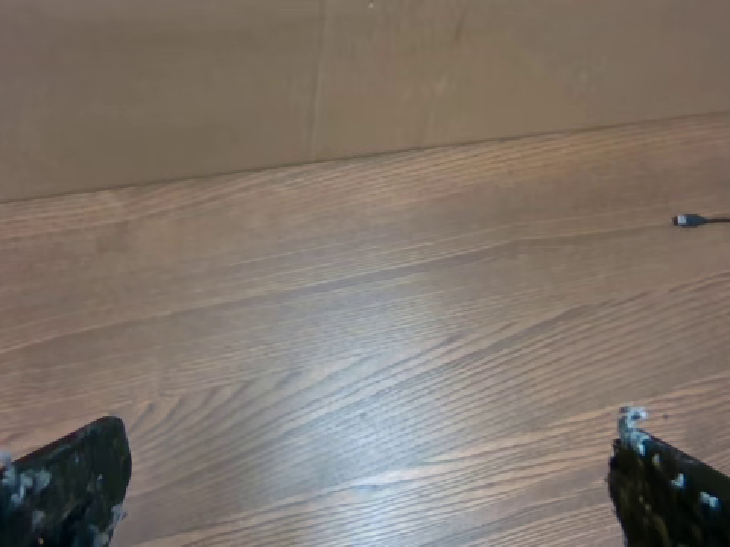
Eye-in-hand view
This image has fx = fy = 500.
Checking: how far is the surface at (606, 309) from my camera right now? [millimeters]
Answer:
607mm
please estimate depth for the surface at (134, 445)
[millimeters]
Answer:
477mm
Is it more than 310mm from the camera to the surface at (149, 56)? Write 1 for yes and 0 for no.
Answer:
1
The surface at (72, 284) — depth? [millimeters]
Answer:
531mm
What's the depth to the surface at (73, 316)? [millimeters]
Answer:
518mm
